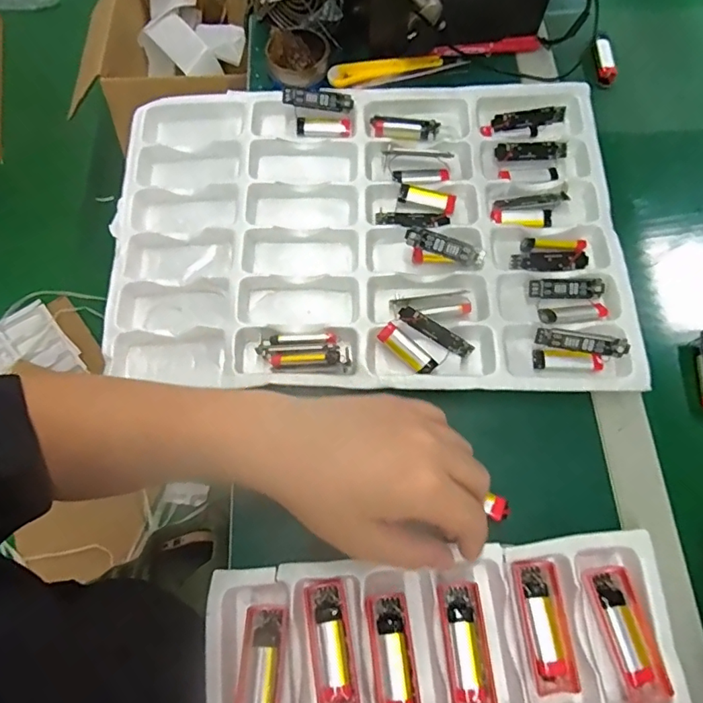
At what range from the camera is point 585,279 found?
1.446 ft

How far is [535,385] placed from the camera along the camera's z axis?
15.74 inches

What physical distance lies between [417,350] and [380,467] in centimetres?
17.5

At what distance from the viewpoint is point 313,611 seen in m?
0.35

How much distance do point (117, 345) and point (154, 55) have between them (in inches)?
46.21

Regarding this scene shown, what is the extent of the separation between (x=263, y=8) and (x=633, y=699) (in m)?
0.64

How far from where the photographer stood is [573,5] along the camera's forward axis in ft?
1.74

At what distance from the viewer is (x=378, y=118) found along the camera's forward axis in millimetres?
503

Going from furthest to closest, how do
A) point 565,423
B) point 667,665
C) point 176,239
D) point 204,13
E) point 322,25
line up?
point 204,13 > point 322,25 > point 176,239 > point 565,423 > point 667,665

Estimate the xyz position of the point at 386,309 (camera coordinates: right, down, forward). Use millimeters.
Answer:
(31, -37, 445)

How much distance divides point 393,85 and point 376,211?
0.16 metres

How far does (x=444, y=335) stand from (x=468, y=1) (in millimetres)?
352

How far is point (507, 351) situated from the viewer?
432 mm

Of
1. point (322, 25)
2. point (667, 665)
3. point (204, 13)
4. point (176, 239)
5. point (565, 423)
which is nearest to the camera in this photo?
point (667, 665)

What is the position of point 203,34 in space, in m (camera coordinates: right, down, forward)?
(-0.359, -0.771, 1.221)

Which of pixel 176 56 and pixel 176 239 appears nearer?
pixel 176 239

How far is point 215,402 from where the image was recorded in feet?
1.00

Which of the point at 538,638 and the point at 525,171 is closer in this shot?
the point at 538,638

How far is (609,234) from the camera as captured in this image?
45.4 cm

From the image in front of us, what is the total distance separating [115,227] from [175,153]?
103mm

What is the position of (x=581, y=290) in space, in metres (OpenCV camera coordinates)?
(0.201, -0.053, 0.440)

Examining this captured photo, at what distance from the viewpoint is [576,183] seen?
480mm

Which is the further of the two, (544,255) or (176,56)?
(176,56)
